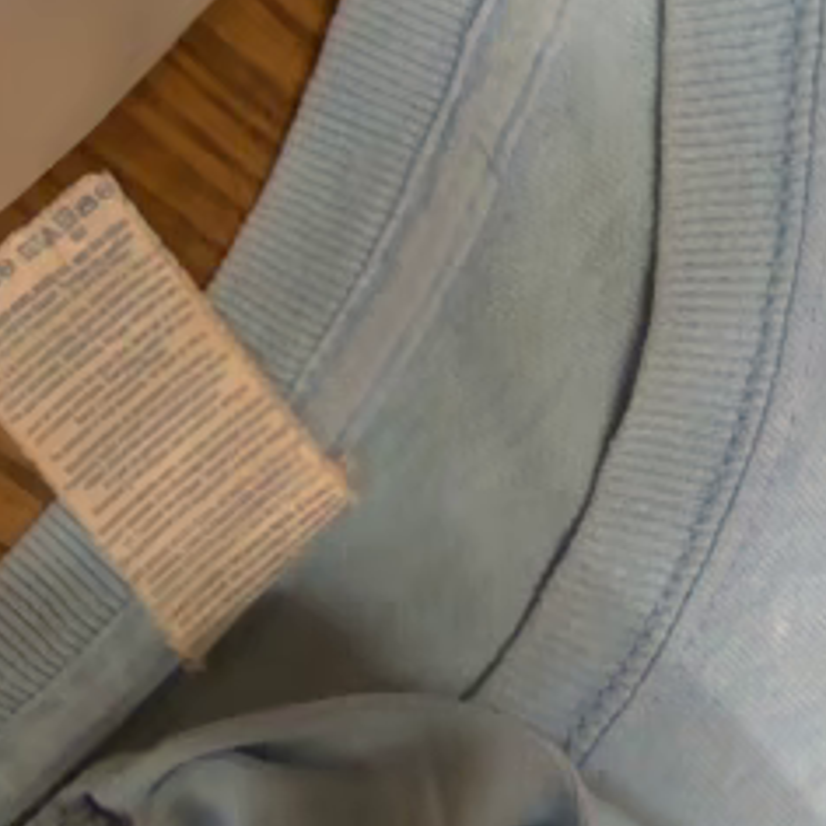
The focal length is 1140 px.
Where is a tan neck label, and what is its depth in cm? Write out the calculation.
Location: (82, 334)
Edges: (7, 242), (274, 580)
Apparent size = √((274 − 7)² + (580 − 242)²) = 431 px
True size ≈ 4.8 cm
Depth = focal length × true size / apparent size = 1140 × 4.8 / 431 = 12.7 cm
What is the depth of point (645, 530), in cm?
14.0
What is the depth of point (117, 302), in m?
0.127
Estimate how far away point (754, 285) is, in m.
0.137
